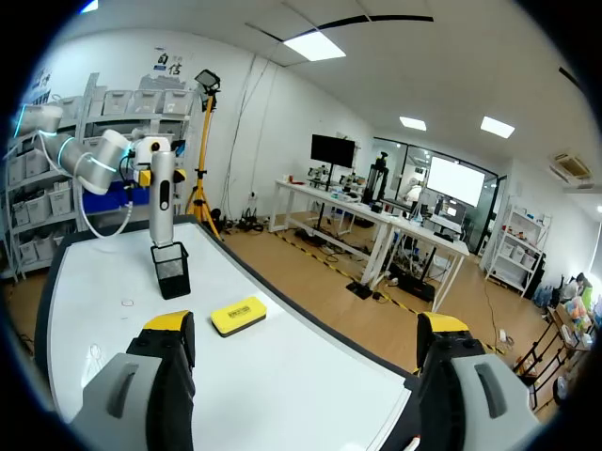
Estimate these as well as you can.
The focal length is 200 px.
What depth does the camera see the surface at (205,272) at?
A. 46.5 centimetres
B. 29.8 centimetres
A
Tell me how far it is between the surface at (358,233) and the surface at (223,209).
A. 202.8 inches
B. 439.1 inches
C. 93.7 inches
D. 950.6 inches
C
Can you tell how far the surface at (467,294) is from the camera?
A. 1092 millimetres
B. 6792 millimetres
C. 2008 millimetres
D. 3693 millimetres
C
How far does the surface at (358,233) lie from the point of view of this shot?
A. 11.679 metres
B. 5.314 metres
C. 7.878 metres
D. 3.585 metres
D
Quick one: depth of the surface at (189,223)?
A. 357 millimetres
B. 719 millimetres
B
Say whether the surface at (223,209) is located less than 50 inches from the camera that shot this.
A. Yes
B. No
B
